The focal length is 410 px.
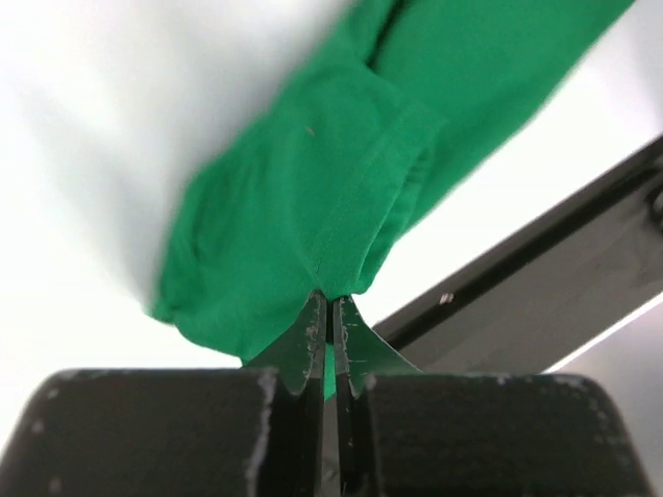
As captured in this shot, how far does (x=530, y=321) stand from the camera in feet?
1.319

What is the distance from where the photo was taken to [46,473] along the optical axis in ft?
0.098

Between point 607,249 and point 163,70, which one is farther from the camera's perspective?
point 607,249

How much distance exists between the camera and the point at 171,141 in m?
0.307

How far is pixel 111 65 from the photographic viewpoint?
28.7 centimetres

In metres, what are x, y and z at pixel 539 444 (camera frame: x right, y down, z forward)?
(0.016, 0.015, 0.031)

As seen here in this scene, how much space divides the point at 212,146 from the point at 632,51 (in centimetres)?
36.0

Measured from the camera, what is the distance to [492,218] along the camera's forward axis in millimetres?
366

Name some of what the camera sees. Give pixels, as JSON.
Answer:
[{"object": "cloth", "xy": [299, 207]}]

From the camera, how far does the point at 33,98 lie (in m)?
0.285

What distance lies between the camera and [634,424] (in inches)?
18.33

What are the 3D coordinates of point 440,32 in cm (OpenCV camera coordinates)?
(7.6, -15.1, 28.3)

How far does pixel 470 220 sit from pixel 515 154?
0.223 ft

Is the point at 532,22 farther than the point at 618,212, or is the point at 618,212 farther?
the point at 618,212

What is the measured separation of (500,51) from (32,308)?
0.413 metres

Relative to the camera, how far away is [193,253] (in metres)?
0.307

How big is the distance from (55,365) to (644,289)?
1.855 feet

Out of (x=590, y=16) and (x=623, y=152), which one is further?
(x=623, y=152)
